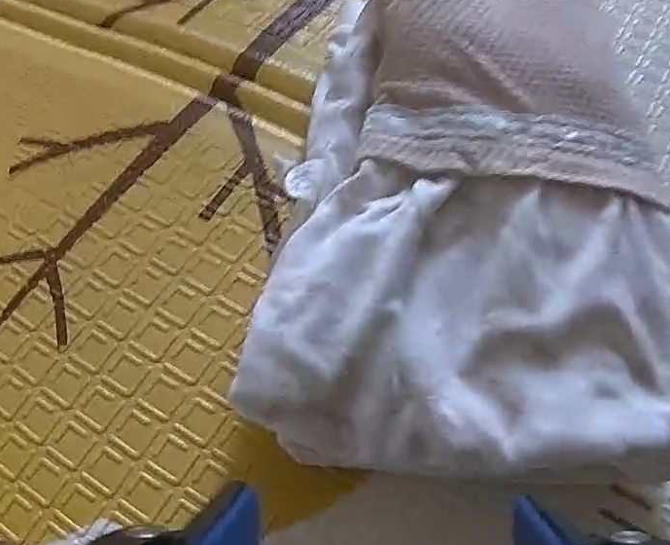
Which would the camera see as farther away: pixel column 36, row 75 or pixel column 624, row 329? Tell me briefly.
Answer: Pixel column 36, row 75.
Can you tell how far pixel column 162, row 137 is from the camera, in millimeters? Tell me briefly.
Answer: Around 325 millimeters.
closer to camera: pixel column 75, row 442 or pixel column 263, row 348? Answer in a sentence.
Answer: Pretty sure it's pixel column 263, row 348.
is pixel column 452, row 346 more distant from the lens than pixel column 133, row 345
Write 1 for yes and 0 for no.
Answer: 0
